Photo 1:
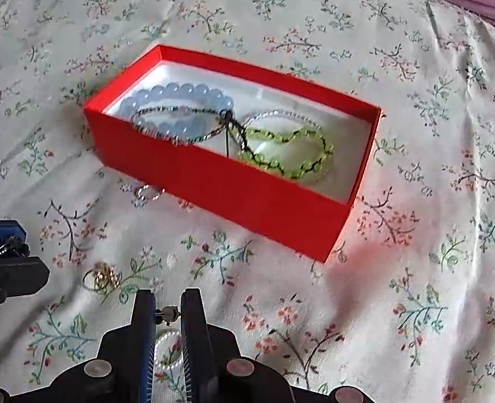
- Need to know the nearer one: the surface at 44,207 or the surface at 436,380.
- the surface at 436,380
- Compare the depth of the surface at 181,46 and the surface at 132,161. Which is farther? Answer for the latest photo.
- the surface at 181,46
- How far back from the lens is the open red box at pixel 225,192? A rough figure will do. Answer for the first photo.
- around 0.21 m
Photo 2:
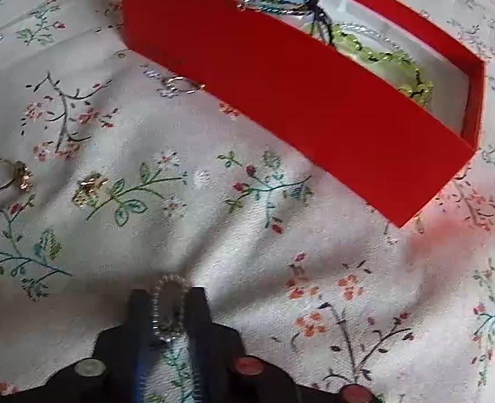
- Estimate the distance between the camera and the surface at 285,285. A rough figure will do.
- around 0.12 m
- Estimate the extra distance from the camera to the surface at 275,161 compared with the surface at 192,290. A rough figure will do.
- around 0.04 m
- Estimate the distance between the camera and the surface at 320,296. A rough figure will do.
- around 0.12 m
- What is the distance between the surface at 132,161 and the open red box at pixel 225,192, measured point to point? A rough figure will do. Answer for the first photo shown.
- around 0.07 m
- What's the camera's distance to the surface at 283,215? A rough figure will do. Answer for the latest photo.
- around 0.14 m
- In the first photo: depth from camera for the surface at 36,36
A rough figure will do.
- around 0.38 m
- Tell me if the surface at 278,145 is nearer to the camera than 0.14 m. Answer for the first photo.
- no
